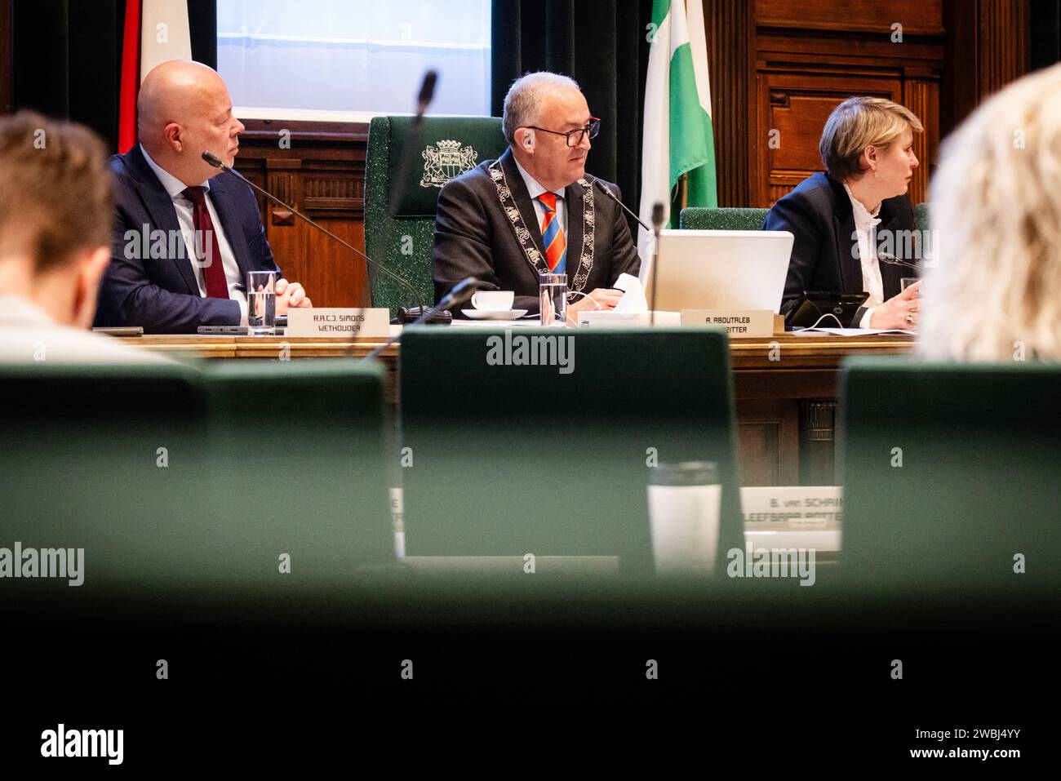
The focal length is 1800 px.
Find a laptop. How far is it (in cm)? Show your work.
Pixel: (721, 269)
Edge pixels: (643, 276), (787, 264)
Span in the image = sqrt((787 - 643)^2 + (276 - 264)^2) = 144 px
True span: about 26.5 cm
Distance = focal length * true span / span in the image = 1800 * 26.5 / 144 = 331.2 cm
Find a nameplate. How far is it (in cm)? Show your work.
Pixel: (339, 321)
Edge pixels: (287, 321), (389, 321)
Span in the image = 389 - 287 = 102 px
True span: about 17.8 cm
Distance = focal length * true span / span in the image = 1800 * 17.8 / 102 = 314.1 cm
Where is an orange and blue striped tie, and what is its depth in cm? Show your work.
Pixel: (552, 236)
Edge pixels: (547, 192), (559, 272)
Span in the image = sqrt((559 - 547)^2 + (272 - 192)^2) = 81 px
True span: about 19.4 cm
Distance = focal length * true span / span in the image = 1800 * 19.4 / 81 = 431.1 cm
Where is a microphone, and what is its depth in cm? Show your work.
Pixel: (317, 226)
Edge pixels: (205, 152), (423, 307)
Span in the image = sqrt((423 - 205)^2 + (307 - 152)^2) = 267 px
True span: about 50.5 cm
Distance = focal length * true span / span in the image = 1800 * 50.5 / 267 = 340.4 cm
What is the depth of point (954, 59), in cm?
569.1
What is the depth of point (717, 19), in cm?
542.6
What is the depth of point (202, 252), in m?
3.903
